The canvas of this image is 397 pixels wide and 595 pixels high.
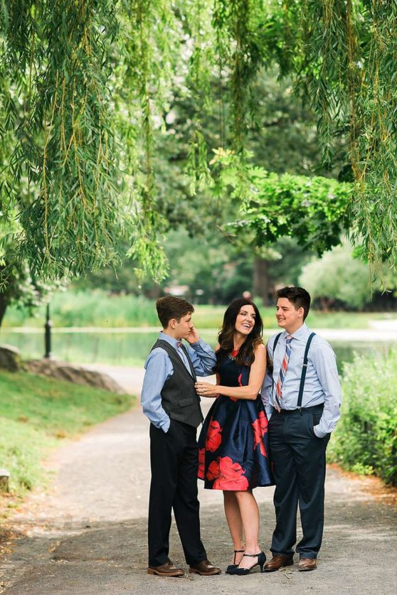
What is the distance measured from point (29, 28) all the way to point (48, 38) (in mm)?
321

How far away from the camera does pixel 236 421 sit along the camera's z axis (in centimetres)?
583

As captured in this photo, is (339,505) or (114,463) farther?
(114,463)

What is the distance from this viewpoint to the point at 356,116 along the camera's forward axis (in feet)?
19.9

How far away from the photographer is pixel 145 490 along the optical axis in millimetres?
10472

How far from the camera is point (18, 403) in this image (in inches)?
653

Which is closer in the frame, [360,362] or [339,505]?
[339,505]

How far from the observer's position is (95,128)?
5549 mm

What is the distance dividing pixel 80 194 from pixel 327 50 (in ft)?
6.40

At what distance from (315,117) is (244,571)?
4.13m

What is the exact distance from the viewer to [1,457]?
10.9 m

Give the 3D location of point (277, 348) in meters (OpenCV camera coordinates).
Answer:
(0.53, 0.35, 5.93)

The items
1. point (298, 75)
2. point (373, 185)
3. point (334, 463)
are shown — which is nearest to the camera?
point (373, 185)

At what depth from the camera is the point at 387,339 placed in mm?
33588

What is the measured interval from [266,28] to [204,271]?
191ft

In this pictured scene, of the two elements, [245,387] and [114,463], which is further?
[114,463]

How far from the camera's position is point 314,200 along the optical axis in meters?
9.12

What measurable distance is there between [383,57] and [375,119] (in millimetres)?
397

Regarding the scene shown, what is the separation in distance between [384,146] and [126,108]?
3301 millimetres

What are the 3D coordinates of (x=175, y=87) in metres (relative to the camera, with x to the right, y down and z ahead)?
(-0.37, -3.38, 13.99)

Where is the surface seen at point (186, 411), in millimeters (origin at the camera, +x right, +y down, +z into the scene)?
(-81, 745, 5745)

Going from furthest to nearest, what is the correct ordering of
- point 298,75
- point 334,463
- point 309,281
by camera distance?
point 309,281 → point 334,463 → point 298,75

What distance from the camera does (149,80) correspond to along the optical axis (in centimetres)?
773
